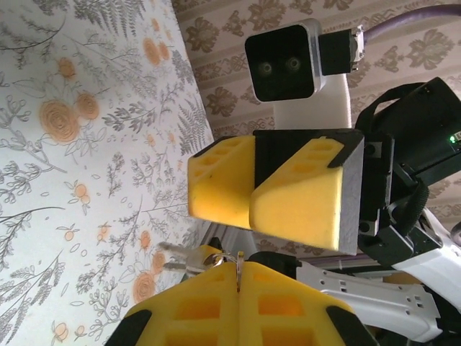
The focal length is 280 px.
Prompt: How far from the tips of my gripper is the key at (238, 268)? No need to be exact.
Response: 1 centimetre.

